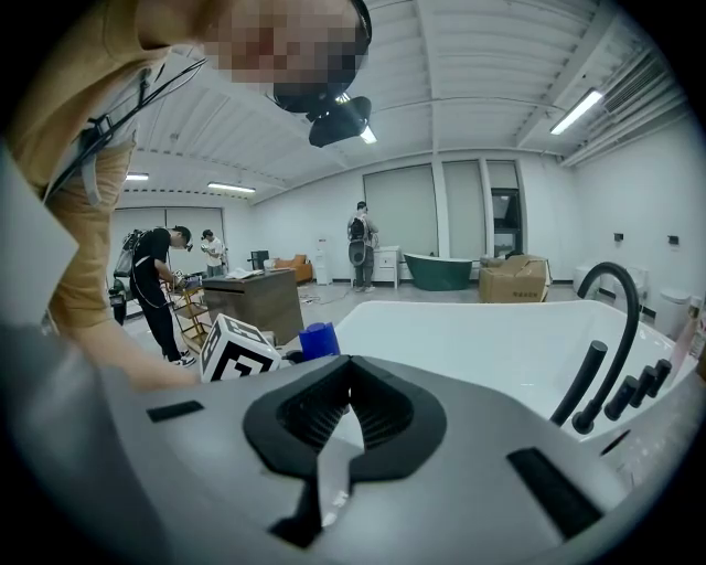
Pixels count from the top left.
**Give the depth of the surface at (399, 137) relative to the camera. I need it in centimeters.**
~247.3cm

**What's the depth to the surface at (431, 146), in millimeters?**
~2559mm

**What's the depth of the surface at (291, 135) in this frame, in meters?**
~2.188m

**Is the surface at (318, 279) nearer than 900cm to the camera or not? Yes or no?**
Yes

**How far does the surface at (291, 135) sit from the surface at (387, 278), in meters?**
~3.124m

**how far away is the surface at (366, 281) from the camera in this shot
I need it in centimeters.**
~322.0cm

